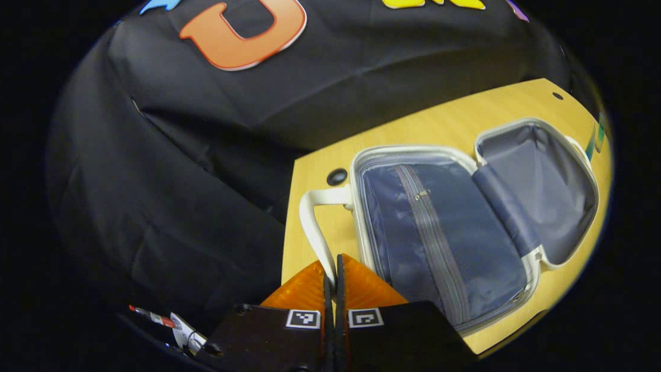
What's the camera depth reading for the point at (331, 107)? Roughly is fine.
Approx. 16 inches.

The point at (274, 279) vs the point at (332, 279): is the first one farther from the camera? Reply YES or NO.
YES.

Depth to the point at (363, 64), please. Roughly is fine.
Approx. 12 inches.

